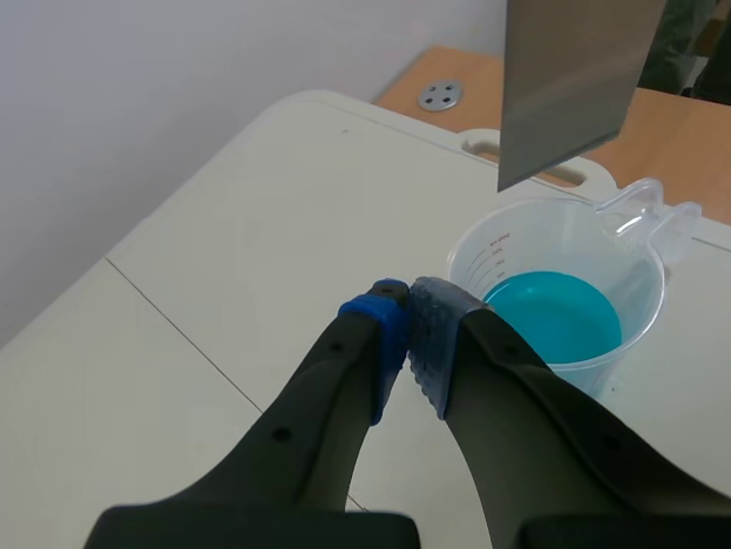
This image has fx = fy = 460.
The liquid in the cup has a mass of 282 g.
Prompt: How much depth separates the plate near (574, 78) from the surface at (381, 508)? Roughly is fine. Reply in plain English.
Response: 5 inches.

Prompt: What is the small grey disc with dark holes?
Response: It looks like a round fitting set on the wooden surface.

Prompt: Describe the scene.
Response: A dark gripper with blue on its fingertips reaches over a pale, flat surface beside a light wall. A clear measuring cup holding blue liquid stands on the right, with a flat grey panel above it. An orange-brown wooden surface is visible behind.

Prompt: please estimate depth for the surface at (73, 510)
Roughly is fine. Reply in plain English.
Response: About 12 inches.

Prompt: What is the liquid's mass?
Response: 282 g

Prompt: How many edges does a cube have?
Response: 12 edges

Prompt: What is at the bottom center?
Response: It is a two-fingered black gripper with its tips together.

